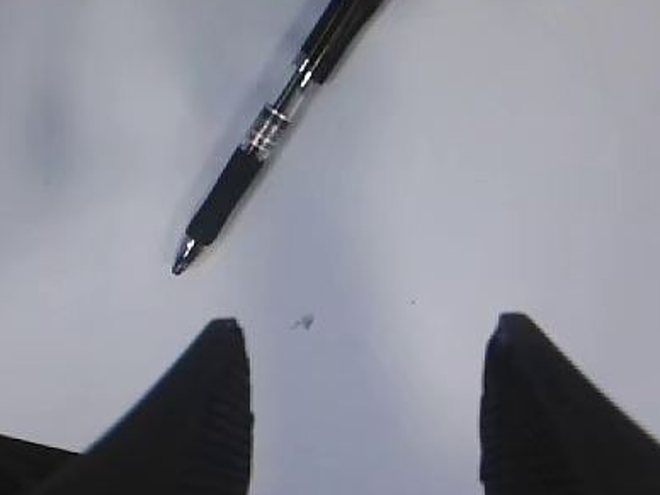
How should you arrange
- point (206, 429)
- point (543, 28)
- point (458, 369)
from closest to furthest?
point (206, 429), point (543, 28), point (458, 369)

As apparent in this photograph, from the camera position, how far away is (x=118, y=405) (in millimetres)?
341

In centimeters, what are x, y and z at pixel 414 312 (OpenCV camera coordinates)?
(3.3, 2.5, 32.6)

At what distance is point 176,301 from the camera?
33.1 centimetres

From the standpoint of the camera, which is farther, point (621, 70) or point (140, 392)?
point (140, 392)

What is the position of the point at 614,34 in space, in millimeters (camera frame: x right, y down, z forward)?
(105, -78, 299)

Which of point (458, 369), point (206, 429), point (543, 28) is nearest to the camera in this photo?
point (206, 429)

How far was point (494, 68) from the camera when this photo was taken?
0.999 feet

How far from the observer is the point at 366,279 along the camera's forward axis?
0.32 metres

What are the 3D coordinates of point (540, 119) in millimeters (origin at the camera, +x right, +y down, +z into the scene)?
(79, -48, 307)

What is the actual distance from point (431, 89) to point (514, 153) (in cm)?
4.0

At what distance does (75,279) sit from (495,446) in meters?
0.25

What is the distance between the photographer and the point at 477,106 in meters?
0.31

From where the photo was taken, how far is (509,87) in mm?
305

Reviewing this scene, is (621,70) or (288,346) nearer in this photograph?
(621,70)

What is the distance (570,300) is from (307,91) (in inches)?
5.06

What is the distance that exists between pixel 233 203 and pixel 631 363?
0.16 metres

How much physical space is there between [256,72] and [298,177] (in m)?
0.04

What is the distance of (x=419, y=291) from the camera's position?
1.063 ft

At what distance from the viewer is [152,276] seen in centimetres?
32.9

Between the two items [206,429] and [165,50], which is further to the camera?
[165,50]

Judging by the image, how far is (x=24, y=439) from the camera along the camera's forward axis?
1.137ft

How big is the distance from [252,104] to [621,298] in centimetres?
15.9
